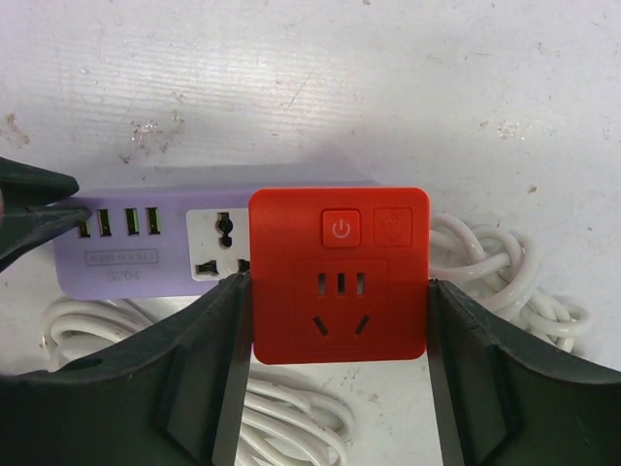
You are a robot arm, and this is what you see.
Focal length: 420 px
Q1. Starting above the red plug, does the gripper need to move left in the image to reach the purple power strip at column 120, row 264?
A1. Yes.

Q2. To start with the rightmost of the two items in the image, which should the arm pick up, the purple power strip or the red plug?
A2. The red plug.

